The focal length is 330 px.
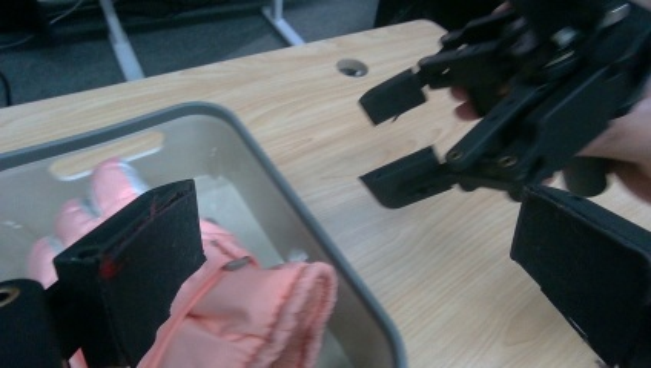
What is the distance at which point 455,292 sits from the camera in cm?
30.5

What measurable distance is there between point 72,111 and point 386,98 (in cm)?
36.6

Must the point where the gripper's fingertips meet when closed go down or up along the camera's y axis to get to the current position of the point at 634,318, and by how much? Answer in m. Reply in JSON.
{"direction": "down", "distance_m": 0.017}

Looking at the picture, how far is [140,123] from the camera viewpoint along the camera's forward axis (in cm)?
26.2

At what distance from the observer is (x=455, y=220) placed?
0.36m

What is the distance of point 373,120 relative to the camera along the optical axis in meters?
0.24

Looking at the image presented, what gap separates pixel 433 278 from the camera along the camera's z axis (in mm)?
310

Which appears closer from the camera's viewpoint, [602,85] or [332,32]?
[602,85]

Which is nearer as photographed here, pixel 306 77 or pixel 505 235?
pixel 505 235

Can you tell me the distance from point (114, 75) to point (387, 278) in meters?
1.48

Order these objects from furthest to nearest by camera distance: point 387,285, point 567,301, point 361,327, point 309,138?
1. point 309,138
2. point 387,285
3. point 361,327
4. point 567,301

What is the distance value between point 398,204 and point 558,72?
0.294 ft

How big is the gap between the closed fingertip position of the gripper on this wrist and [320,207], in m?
0.23

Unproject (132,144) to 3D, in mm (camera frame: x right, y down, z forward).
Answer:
(-160, -33, 276)

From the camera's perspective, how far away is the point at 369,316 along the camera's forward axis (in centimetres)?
20.1

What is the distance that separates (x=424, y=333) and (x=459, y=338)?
0.101 feet

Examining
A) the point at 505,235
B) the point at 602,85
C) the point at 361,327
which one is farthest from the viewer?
the point at 505,235

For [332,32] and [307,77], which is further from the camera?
[332,32]

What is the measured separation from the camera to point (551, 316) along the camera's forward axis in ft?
0.99

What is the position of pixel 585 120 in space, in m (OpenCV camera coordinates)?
(0.110, -0.027, 0.140)

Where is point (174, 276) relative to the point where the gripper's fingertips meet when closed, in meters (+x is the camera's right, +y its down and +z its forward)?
(-0.045, 0.014, -0.036)

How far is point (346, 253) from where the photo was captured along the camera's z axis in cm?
31.4

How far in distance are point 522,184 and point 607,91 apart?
0.164 feet

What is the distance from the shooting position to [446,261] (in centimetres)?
32.3

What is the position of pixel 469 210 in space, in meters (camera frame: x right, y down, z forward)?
(0.158, 0.029, 0.367)

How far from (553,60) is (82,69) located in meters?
1.67

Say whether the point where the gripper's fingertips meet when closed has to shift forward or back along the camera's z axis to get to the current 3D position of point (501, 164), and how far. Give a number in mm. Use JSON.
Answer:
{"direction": "forward", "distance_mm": 25}
